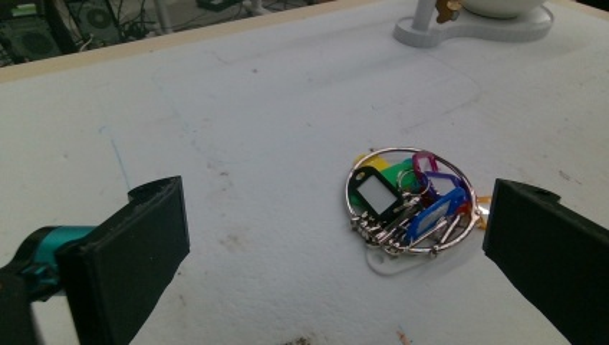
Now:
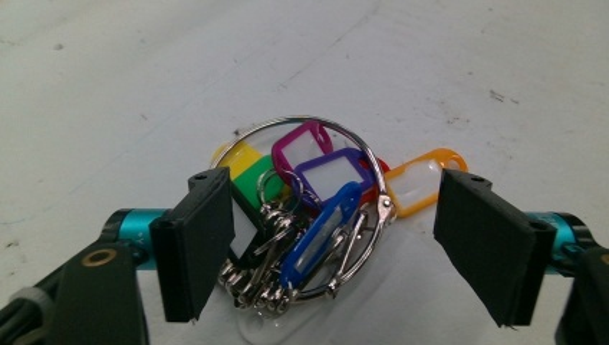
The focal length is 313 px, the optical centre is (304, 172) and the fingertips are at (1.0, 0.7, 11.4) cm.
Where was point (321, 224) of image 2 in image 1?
[438, 206]
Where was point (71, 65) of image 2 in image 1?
[261, 83]
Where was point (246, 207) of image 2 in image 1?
[389, 186]
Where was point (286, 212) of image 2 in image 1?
[416, 194]
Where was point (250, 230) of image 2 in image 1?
[391, 198]
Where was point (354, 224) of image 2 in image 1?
[453, 219]
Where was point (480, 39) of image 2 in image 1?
[556, 136]
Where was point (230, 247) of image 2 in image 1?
[372, 208]
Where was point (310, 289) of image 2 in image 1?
[419, 248]
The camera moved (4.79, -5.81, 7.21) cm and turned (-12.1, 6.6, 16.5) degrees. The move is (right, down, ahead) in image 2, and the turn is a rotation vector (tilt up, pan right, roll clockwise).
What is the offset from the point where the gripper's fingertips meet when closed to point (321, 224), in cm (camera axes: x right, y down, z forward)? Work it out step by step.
In image 1: (438, 206)
Lens distortion: small
Without the rotation = (438, 206) rotated by (12.1, -6.6, -16.5) degrees = (393, 107)
Disparity in y = 107 - 224 = -117 px
Pixels from centre = 107 - 172 = -65 px
Depth = (focal length * move down - pixels from centre * move ahead) / disparity = (313 * (-5.81) - (-65) * 7.21) / (-117) = (-1818.53 - (-468.65)) / (-117) = -1349.88 / (-117) = 11.5 cm
Right of the camera = (x - centre x) * depth / focal length = (321 - 304) * 11.5 / 313 = 0.6 cm
Down from the camera = (y - centre y) * depth / focal length = (224 - 172) * 11.5 / 313 = 1.9 cm
From the fingertips = (right, down, depth) - fingertips = (0.6, 1.9, 11.5) - (1.0, 0.7, 11.4) = (-0.4, 1.2, 0.1) cm
Would the fingertips close on that exact spot? maybe
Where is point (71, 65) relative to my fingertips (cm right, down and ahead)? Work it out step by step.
In image 1: (261, 83)
Lens distortion: small
Without the rotation = (261, 83) rotated by (12.1, -6.6, -16.5) degrees = (182, 27)
Disparity in x = 182 - 71 = 111 px
Pixels from centre = 182 - 304 = -122 px
Depth = (focal length * move right - pixels from centre * move ahead) / disparity = (313 * 4.79 - (-122) * 7.21) / 111 = (1499.27 - (-879.62)) / 111 = 2378.89 / 111 = 21.4 cm
Right of the camera: about -16.2 cm
Down from the camera: about -7.4 cm
From the fingertips = (right, down, depth) - fingertips = (-16.2, -7.4, 21.4) - (1.0, 0.7, 11.4) = (-17.2, -8.1, 10.0) cm
Would the fingertips close on that exact spot? no
